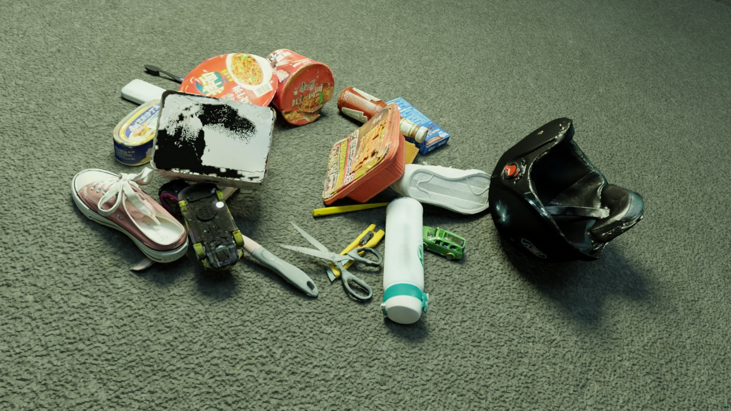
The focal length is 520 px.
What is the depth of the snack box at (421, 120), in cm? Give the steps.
Opposite edges: (400, 97), (435, 149)
Actual size parallel to the image plane: about 14.0 cm
Size in pixels = sqrt((435 - 400)^2 + (149 - 97)^2) = 63 px
Distance from the camera = focal length * actual size / size in pixels = 520 * 14.0 / 63 = 115.6 cm
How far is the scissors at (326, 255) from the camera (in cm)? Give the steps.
Opposite edges: (294, 228), (381, 256)
Actual size parallel to the image plane: about 14.6 cm
Size in pixels = sqrt((381 - 294)^2 + (256 - 228)^2) = 91 px
Distance from the camera = focal length * actual size / size in pixels = 520 * 14.6 / 91 = 83.4 cm
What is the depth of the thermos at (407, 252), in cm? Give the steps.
Opposite edges: (409, 197), (403, 324)
Actual size parallel to the image plane: about 20.9 cm
Size in pixels = sqrt((409 - 403)^2 + (324 - 197)^2) = 127 px
Distance from the camera = focal length * actual size / size in pixels = 520 * 20.9 / 127 = 85.6 cm
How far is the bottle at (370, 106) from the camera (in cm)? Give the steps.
Opposite edges: (339, 96), (425, 137)
Actual size parallel to the image plane: about 20.5 cm
Size in pixels = sqrt((425 - 339)^2 + (137 - 96)^2) = 95 px
Distance from the camera = focal length * actual size / size in pixels = 520 * 20.5 / 95 = 112.2 cm
